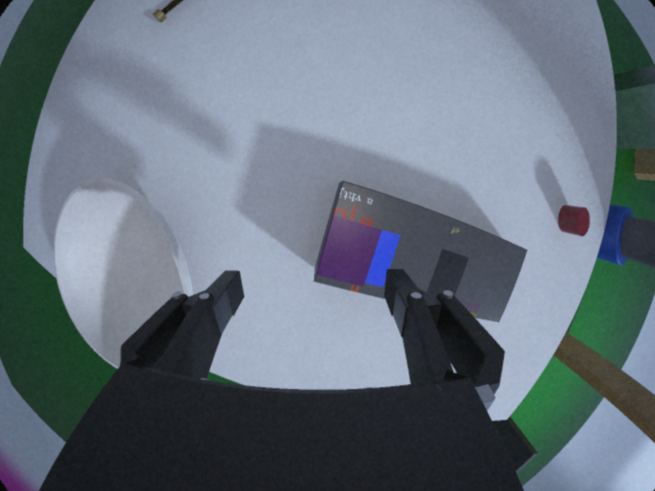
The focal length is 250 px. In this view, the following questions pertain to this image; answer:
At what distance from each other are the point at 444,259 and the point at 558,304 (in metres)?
0.218

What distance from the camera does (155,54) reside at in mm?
147

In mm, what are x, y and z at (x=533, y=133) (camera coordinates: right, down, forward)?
(203, -112, 172)

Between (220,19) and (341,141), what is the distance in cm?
16.8

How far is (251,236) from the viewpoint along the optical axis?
18.5 centimetres

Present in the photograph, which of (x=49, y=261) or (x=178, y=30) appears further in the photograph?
(x=49, y=261)

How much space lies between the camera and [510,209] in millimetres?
186

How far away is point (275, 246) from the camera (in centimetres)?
18.7

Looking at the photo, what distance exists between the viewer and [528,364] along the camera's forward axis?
0.226 m

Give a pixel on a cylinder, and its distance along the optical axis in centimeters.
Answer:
(573,220), 16.6 centimeters

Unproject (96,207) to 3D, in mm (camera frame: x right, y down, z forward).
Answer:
(-197, -33, 149)

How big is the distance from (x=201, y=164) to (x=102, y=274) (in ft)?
0.502

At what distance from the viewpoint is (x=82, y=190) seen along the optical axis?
12.5cm

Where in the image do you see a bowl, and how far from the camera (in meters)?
(114, 262), 0.180 meters

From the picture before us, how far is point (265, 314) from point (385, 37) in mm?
254

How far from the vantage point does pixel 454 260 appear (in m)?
0.160

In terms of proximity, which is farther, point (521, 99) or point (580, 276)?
point (580, 276)

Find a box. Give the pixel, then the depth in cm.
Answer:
(417, 248), 15.8 cm

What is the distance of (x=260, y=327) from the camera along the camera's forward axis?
0.655 feet

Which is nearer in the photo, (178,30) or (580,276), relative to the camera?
(178,30)
